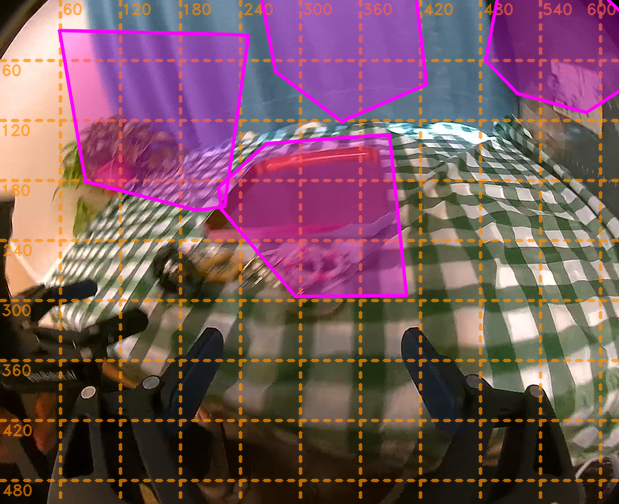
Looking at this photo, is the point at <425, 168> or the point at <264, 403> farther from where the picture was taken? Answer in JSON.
{"estimate": "point at <425, 168>"}
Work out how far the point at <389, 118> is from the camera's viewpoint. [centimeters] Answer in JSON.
{"estimate_cm": 52.2}
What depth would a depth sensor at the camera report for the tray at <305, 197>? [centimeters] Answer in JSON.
{"estimate_cm": 36.4}
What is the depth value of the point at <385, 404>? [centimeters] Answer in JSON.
{"estimate_cm": 13.7}
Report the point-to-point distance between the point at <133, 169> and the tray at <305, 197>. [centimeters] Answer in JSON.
{"estimate_cm": 66.9}
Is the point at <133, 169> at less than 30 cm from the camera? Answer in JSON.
{"estimate": false}
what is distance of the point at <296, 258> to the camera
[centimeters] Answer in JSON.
{"estimate_cm": 25.4}
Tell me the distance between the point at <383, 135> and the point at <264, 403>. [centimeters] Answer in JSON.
{"estimate_cm": 55.7}
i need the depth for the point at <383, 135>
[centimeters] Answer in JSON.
{"estimate_cm": 50.8}
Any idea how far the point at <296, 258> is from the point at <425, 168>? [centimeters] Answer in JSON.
{"estimate_cm": 28.2}
